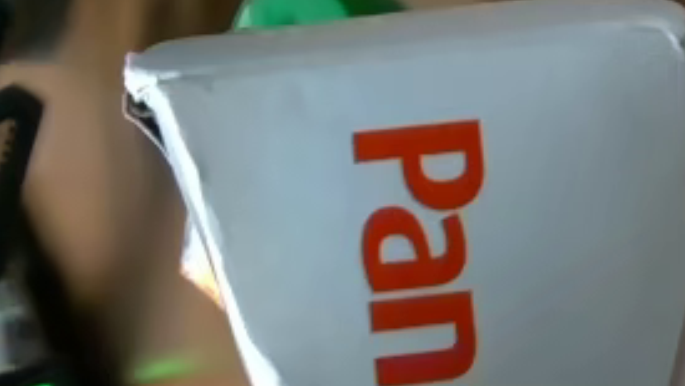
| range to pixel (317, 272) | 0.071 m |
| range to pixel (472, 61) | 0.067 m |
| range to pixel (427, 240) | 0.070 m |
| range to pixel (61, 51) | 0.565 m |
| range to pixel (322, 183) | 0.070 m |
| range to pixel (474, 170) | 0.068 m |
